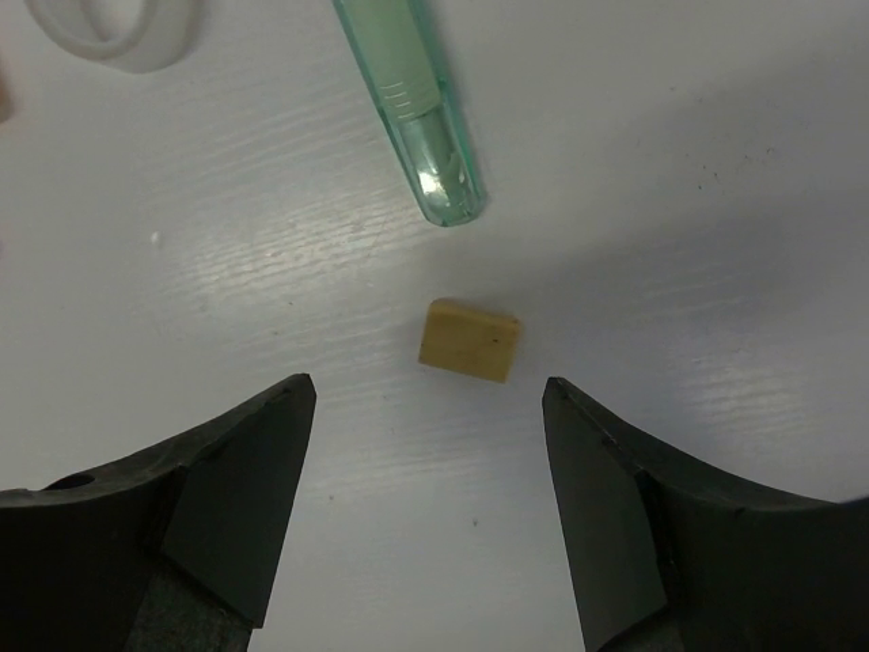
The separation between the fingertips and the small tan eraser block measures 4.1 cm.
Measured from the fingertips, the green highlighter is 9.1 cm away.
